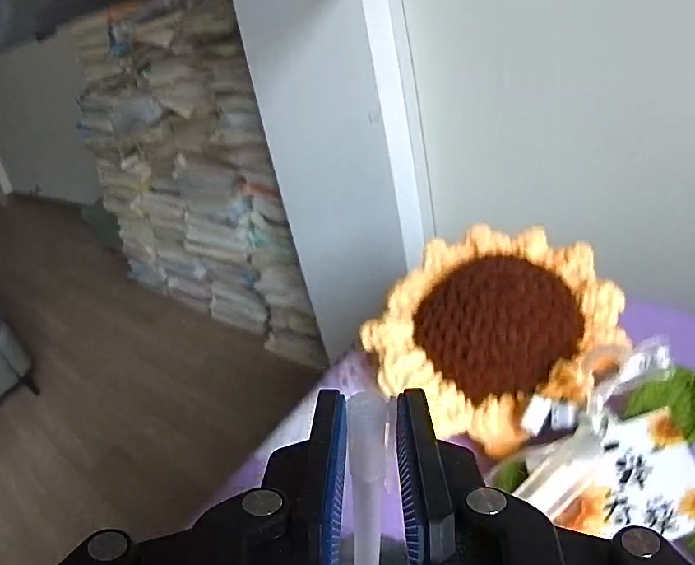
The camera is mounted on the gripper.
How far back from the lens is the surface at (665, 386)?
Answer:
~12.0 in
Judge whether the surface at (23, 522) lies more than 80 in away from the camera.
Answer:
no
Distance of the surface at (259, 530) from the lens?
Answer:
~2.9 in
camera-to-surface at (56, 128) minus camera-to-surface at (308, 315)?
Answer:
~40.2 in
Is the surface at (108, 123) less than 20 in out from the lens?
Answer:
no
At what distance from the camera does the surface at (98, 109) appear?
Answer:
~48.4 in
